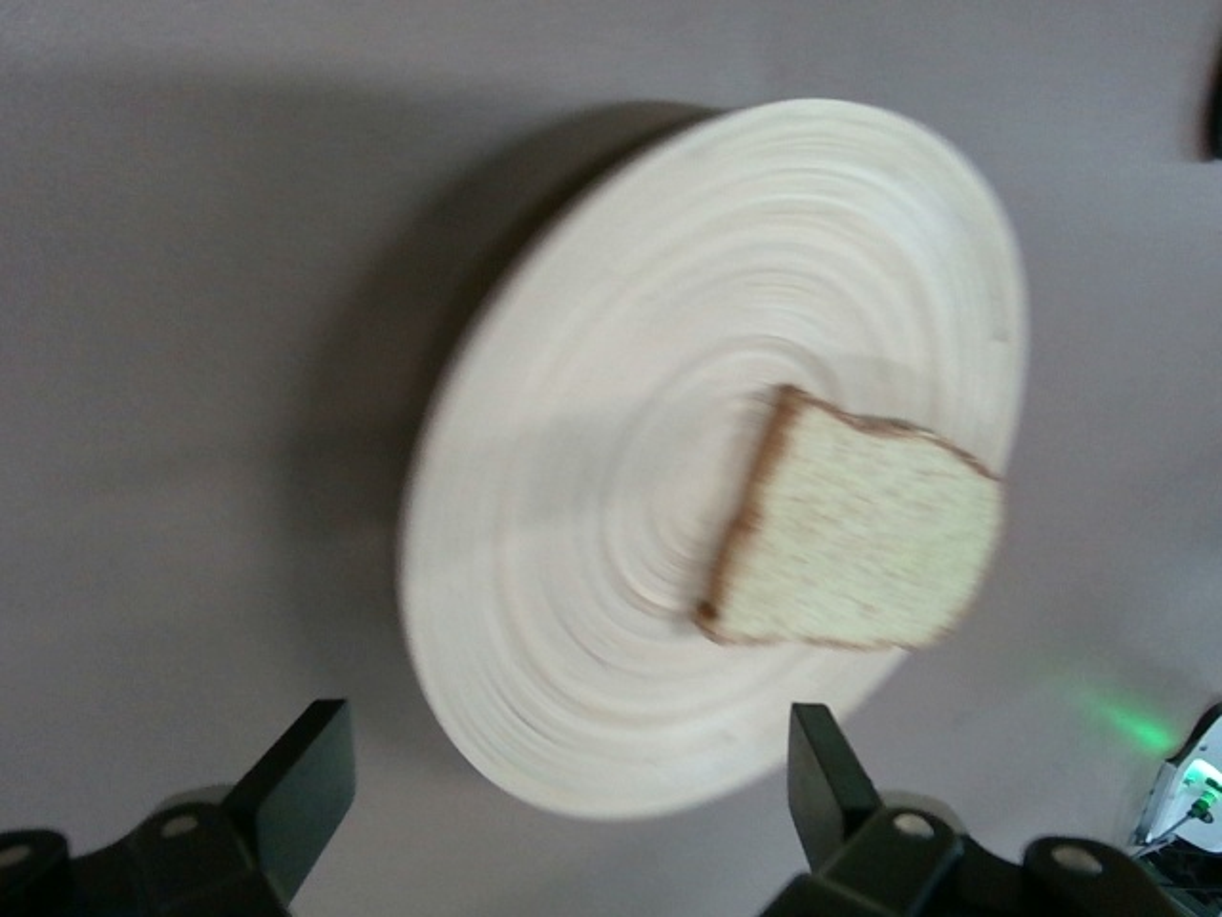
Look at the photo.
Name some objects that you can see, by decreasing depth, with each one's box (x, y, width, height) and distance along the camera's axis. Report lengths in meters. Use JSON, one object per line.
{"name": "bread slice", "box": [697, 386, 305, 264], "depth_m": 0.339}
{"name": "white round plate", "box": [399, 101, 626, 717], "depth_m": 0.272}

